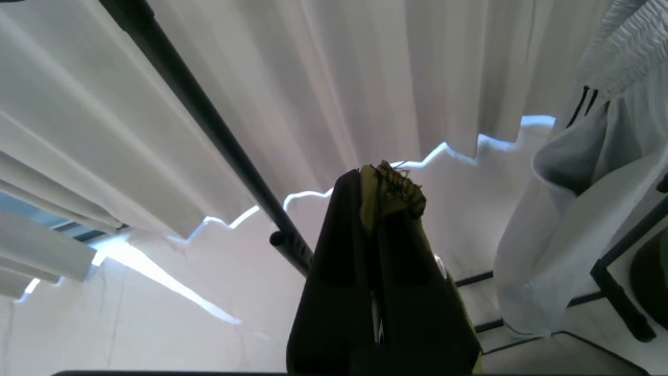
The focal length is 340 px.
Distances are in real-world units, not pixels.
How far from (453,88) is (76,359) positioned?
5.469 ft

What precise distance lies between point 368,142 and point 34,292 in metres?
1.59

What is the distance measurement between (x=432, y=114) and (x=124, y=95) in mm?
944

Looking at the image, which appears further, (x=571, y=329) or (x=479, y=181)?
(x=479, y=181)

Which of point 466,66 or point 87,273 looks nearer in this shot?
point 466,66

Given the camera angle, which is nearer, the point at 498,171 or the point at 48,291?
the point at 498,171

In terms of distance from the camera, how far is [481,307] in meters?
1.01

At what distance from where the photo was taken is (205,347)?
1161 millimetres

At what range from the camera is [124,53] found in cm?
82.3

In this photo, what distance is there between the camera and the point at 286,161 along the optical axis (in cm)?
123.8

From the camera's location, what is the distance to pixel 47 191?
117.5 centimetres

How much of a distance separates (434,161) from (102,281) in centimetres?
146.3

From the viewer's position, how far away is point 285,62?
0.92 meters

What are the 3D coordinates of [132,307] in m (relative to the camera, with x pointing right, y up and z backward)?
(-0.783, -0.465, -1.316)

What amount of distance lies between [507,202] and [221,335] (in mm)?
1100

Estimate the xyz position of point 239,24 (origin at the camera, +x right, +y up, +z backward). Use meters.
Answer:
(-0.224, 0.403, -0.820)

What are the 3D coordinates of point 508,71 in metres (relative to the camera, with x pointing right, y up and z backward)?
(0.566, 0.376, -1.069)

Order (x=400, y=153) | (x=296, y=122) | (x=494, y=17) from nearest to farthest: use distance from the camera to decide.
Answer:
(x=494, y=17)
(x=296, y=122)
(x=400, y=153)

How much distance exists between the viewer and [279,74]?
952 mm

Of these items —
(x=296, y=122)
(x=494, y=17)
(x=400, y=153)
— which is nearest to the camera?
(x=494, y=17)

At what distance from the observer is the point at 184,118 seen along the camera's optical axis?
989 mm

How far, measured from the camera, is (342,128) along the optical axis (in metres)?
1.14

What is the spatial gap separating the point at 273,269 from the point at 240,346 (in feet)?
0.91
